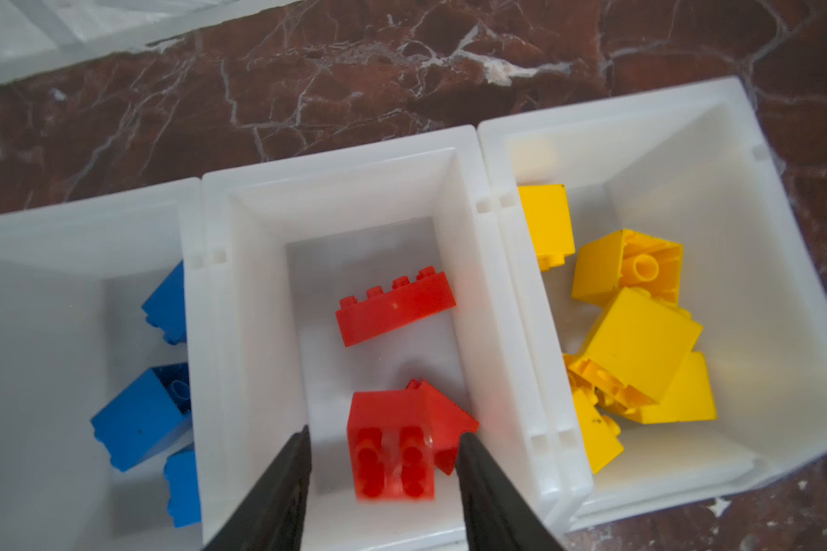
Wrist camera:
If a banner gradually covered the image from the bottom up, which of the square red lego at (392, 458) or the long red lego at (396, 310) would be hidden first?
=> the square red lego
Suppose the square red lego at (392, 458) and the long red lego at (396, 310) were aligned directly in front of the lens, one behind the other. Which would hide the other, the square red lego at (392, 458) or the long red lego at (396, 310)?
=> the square red lego
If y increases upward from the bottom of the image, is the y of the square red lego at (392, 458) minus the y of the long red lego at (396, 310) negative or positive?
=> negative
